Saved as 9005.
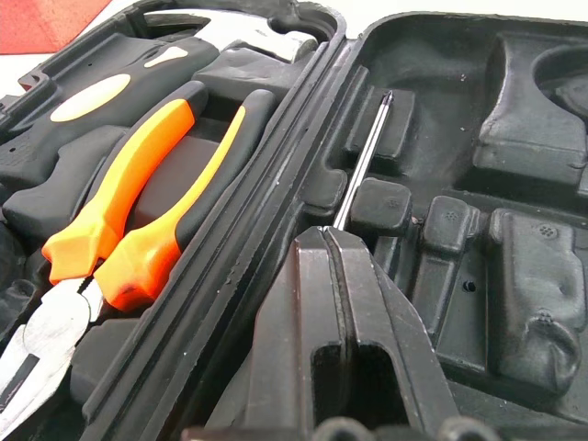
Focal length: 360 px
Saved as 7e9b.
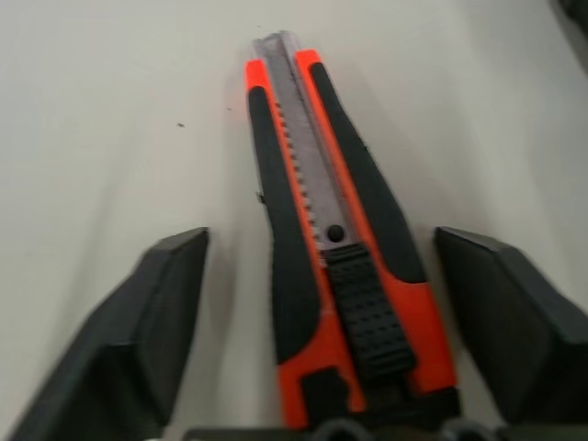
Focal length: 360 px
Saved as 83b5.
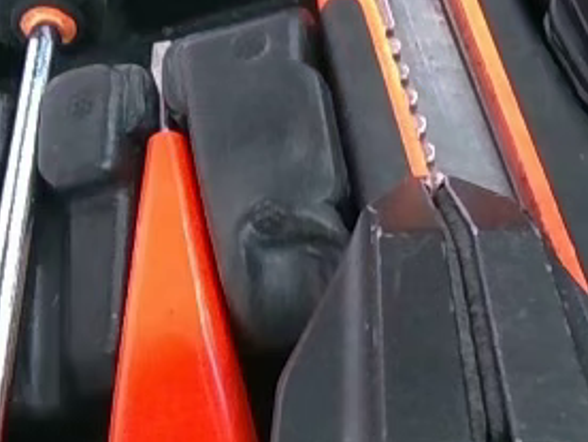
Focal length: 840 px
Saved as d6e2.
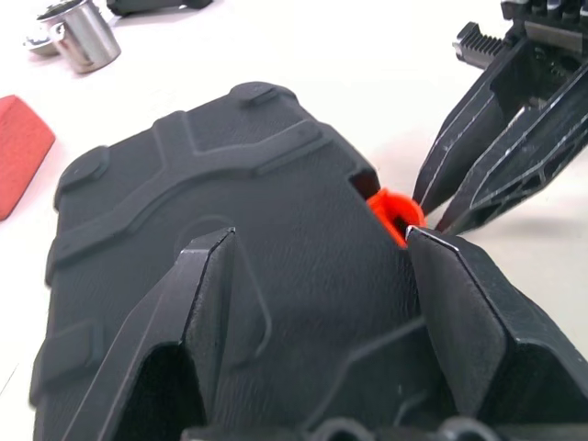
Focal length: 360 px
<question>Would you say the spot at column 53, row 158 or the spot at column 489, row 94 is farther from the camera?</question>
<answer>spot at column 53, row 158</answer>
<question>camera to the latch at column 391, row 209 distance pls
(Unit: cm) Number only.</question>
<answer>13.4</answer>
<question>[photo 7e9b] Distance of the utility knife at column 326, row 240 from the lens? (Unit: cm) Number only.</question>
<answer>9.0</answer>
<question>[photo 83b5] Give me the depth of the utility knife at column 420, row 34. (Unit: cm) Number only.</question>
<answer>12.1</answer>
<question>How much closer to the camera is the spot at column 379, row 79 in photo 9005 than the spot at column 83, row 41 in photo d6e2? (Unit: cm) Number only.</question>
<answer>21.6</answer>
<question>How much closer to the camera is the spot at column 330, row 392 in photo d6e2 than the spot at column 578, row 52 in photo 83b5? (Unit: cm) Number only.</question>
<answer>2.4</answer>
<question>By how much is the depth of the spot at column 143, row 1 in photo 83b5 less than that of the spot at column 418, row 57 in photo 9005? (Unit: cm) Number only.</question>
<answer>3.1</answer>
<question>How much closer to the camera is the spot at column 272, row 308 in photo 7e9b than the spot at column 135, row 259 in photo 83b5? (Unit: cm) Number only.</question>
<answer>3.7</answer>
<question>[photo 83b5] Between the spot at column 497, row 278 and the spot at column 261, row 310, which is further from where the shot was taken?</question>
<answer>spot at column 261, row 310</answer>
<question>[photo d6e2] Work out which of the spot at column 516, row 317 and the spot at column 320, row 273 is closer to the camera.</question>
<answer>spot at column 516, row 317</answer>
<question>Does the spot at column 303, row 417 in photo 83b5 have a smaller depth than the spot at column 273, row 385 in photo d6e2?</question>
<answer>Yep</answer>
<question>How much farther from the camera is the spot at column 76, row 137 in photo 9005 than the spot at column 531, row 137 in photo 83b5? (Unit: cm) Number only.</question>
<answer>4.2</answer>
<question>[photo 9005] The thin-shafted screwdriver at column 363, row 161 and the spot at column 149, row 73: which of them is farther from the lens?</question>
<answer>spot at column 149, row 73</answer>
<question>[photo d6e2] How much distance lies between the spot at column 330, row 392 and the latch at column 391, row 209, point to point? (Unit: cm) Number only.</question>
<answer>7.2</answer>
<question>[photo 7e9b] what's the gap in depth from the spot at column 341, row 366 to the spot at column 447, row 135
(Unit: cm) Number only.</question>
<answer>4.7</answer>
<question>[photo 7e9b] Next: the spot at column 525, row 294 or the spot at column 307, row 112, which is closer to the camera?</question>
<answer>spot at column 525, row 294</answer>
